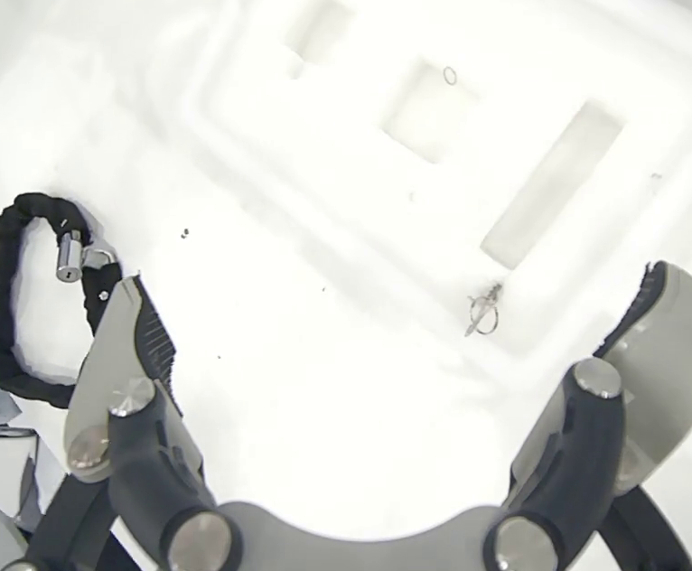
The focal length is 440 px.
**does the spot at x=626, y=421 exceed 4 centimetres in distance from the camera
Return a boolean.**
True

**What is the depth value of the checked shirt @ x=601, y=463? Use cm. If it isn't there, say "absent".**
absent

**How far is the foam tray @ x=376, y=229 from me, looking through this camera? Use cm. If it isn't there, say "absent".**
25.8 centimetres.

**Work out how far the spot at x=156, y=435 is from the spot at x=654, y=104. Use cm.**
24.7 centimetres.

